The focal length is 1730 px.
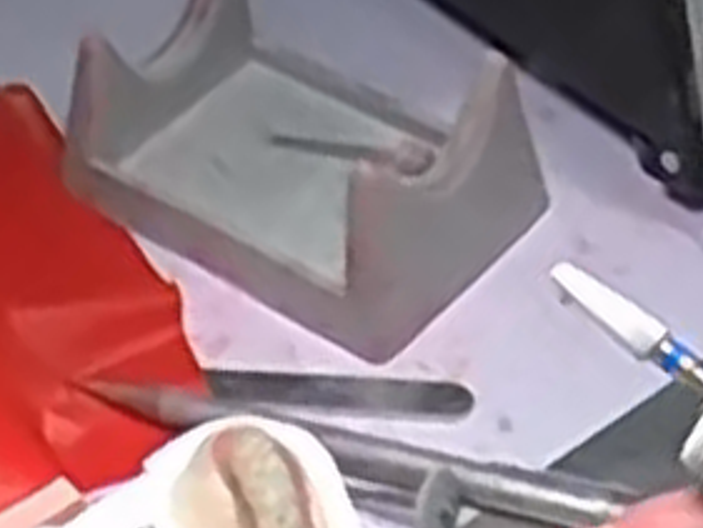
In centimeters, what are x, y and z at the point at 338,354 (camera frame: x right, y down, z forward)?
(-0.3, 2.0, 37.8)

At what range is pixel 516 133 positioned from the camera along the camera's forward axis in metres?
0.39

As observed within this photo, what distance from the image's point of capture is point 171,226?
1.326 feet

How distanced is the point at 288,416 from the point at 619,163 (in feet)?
0.38

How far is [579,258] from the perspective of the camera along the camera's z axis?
39.6cm

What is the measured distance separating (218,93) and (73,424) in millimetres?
106

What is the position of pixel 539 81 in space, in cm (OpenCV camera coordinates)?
(4.7, -4.6, 44.2)

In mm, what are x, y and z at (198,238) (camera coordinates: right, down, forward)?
(-35, -6, 400)

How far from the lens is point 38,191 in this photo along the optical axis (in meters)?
0.42

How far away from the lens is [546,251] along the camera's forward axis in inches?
15.65

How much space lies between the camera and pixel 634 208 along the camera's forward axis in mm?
408

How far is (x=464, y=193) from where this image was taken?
0.38 metres

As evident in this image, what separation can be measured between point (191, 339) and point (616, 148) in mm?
117

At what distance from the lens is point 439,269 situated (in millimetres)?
383

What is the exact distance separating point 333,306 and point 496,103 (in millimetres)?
57

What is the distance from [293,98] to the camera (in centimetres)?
43.5

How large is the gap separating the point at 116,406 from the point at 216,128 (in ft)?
0.30

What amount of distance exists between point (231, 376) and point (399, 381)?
36mm
